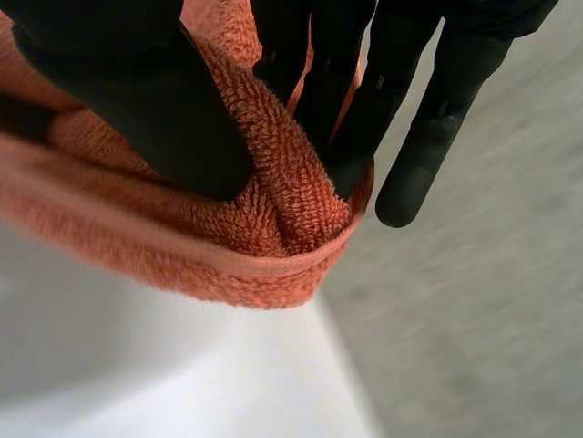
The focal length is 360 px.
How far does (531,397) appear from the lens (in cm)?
50.7

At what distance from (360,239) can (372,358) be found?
0.198 m

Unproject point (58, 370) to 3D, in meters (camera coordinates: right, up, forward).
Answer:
(-0.121, -0.081, 0.187)

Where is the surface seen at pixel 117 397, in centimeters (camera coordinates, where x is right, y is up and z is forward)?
(-10.0, -10.6, 20.8)

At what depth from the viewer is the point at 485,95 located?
0.569m

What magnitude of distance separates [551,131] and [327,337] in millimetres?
457

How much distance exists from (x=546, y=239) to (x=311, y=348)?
1.233 ft

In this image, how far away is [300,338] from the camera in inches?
18.46

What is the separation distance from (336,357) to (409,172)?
19.17 inches

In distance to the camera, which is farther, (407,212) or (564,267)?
(564,267)

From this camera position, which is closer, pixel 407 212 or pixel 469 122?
pixel 407 212

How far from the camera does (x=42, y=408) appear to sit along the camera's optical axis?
17.3 centimetres

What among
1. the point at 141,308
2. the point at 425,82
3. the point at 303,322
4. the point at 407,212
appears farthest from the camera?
the point at 425,82

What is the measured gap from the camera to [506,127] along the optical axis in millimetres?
553

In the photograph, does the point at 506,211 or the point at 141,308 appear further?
the point at 506,211

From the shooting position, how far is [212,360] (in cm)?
29.5

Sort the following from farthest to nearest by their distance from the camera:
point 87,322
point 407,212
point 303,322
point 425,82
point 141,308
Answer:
1. point 425,82
2. point 303,322
3. point 141,308
4. point 87,322
5. point 407,212

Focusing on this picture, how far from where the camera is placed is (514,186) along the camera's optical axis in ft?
1.775

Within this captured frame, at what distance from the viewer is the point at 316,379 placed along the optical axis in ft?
1.476

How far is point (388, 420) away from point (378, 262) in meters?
0.253

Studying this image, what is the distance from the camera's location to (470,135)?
0.571 meters

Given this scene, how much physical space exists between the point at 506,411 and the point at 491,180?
0.341 metres

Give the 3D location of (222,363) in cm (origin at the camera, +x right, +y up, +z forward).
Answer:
(-5.6, -12.6, 30.5)
